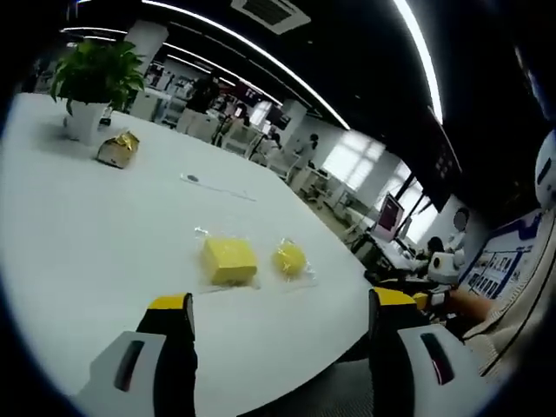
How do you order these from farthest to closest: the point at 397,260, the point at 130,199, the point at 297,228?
the point at 397,260, the point at 297,228, the point at 130,199

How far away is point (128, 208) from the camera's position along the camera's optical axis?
10.80 inches

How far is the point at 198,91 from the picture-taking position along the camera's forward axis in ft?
6.99

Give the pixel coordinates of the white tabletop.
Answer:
(104,226)

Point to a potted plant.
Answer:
(94, 82)

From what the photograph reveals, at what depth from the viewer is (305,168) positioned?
4.35 metres

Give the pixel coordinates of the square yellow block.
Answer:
(229, 260)

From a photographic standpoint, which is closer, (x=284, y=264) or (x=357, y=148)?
(x=284, y=264)

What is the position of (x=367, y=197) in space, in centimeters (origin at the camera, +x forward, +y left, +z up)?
(487.8, -245.3, 33.1)

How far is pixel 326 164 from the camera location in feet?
19.60

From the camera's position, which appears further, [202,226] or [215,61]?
[215,61]

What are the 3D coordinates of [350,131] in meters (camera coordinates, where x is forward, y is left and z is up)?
(5.599, -2.363, 2.657)

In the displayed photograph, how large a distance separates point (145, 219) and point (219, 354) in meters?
0.28

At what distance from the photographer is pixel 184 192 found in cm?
45.6

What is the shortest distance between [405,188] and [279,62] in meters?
4.16

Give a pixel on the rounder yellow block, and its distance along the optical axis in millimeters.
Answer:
[289,258], 416 millimeters

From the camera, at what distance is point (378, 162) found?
15.886 feet

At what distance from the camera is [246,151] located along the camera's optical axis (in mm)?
3000

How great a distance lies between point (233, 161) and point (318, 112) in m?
6.27

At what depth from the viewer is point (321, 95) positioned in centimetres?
427.0

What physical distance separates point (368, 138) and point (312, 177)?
7.893 feet
